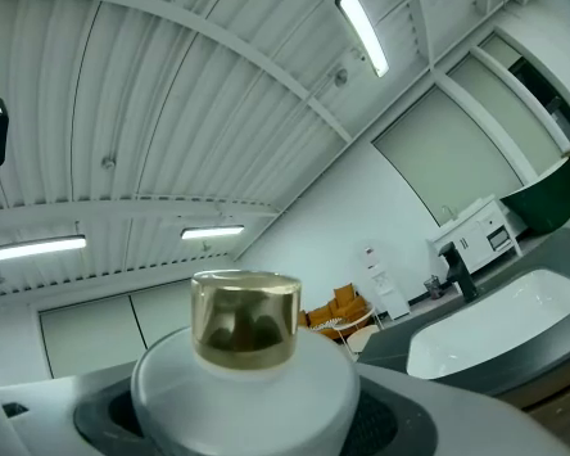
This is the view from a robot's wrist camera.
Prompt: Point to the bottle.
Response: (244, 377)

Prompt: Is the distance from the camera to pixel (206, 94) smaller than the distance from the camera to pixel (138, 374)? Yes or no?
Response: No.

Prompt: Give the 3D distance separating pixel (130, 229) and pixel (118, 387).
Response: approx 10.2 feet

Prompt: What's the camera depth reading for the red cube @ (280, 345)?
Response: I can't answer that: there isn't a red cube in the photo.

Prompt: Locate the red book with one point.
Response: I can't spot any red book.

